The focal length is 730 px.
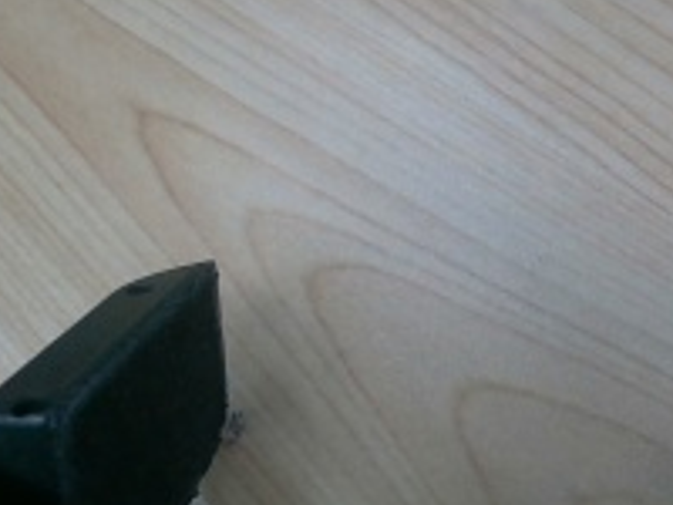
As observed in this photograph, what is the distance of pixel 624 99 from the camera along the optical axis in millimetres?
124

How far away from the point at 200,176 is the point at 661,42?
0.284 ft

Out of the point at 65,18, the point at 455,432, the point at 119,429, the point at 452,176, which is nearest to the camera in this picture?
the point at 119,429

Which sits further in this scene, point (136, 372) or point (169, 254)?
point (169, 254)

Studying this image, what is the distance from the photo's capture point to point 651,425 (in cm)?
9.6

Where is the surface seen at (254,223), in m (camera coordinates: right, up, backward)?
(-0.013, 0.005, -0.123)

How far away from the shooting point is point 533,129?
0.124 meters

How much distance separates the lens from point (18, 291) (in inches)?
4.88

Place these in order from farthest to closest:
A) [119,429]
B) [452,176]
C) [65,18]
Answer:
[65,18], [452,176], [119,429]

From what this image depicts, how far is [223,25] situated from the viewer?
0.482 feet

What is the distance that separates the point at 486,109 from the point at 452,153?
11 mm

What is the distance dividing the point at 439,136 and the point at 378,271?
28mm

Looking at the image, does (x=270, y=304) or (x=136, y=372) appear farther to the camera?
(x=270, y=304)

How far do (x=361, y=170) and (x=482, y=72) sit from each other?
0.030m

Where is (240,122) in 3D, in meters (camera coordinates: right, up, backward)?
(-0.016, 0.023, -0.134)

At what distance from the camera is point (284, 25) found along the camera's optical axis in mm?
145

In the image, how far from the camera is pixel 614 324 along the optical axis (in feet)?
0.342

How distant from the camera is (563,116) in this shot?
124mm

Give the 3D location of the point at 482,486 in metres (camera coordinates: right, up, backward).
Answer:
(0.020, -0.032, -0.096)

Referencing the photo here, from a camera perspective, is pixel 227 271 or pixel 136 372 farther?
pixel 227 271

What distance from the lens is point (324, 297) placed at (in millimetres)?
114

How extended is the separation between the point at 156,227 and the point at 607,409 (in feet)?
0.252

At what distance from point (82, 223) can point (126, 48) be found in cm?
3.9
